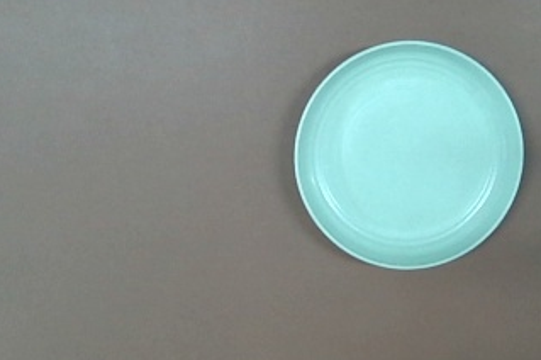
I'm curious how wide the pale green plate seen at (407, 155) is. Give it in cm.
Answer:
roughly 20.0 centimetres
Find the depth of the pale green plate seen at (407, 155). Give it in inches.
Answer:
roughly 23.3 inches
